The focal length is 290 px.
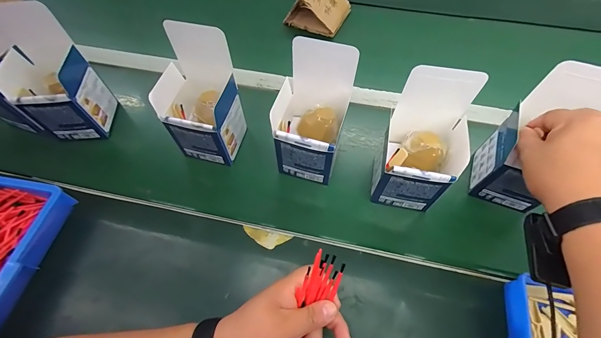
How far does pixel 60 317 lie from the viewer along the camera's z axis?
36.4cm

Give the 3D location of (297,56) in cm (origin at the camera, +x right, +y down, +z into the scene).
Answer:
(-0.4, -13.8, 35.9)

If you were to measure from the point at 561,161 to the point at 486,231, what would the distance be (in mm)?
182

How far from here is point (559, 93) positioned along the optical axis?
335 mm

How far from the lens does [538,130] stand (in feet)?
1.083

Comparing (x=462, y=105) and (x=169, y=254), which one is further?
(x=169, y=254)

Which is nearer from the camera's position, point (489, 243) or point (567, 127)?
point (567, 127)

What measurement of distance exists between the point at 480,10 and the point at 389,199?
56.3 cm

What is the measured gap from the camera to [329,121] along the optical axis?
1.286 feet

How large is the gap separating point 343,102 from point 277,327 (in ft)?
0.877

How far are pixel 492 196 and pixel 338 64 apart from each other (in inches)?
11.44

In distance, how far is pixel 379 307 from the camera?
0.359 metres

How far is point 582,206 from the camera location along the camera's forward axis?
24.6cm

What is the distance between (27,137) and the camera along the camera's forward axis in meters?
0.491

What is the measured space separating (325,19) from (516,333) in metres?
0.586

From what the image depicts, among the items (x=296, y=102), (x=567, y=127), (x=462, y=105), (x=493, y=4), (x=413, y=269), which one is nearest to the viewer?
(x=567, y=127)

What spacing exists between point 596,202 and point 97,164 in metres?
0.715

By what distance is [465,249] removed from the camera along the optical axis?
0.422 metres

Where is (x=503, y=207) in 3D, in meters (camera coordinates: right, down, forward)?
(0.290, 0.056, 0.416)

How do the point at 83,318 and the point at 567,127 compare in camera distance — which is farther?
the point at 83,318

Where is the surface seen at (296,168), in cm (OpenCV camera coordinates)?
(-0.5, 0.0, 42.5)

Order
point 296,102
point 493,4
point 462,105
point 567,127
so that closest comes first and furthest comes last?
point 567,127
point 462,105
point 296,102
point 493,4

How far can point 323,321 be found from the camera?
0.295m
